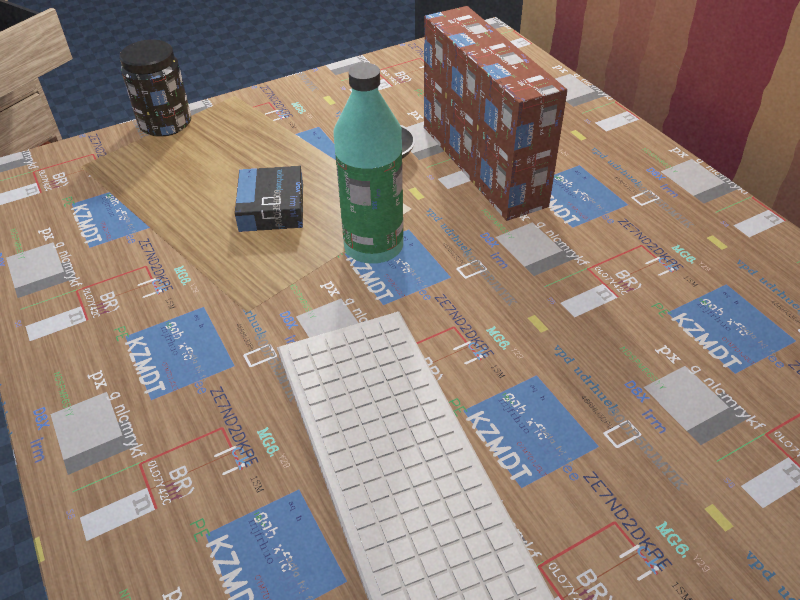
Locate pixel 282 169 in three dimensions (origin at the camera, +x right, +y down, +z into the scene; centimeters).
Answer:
(-14.4, -15.9, 92.8)

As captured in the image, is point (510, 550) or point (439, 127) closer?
point (510, 550)

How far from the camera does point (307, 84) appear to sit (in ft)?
3.692

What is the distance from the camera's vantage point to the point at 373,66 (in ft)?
2.378

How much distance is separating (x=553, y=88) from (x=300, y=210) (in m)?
0.311

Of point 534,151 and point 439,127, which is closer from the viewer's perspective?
point 534,151

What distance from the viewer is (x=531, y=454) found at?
0.675 metres

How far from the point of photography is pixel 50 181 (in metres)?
0.969

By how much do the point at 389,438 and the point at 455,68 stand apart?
1.504 ft

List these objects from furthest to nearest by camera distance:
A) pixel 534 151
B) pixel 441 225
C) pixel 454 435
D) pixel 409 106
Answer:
pixel 409 106, pixel 441 225, pixel 534 151, pixel 454 435

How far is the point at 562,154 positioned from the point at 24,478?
72.0 centimetres

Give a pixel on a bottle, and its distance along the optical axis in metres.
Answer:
[369, 170], 0.760 metres

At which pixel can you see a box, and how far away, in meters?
(269,199), 0.888 meters

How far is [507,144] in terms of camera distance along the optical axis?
2.742ft

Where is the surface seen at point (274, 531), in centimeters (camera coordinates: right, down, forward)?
(-10.4, 19.1, 62.8)

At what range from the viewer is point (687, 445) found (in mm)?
679

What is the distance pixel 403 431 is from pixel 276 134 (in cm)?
52.5

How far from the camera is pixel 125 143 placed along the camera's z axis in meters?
1.026

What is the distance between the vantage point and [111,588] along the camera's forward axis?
23.48 inches
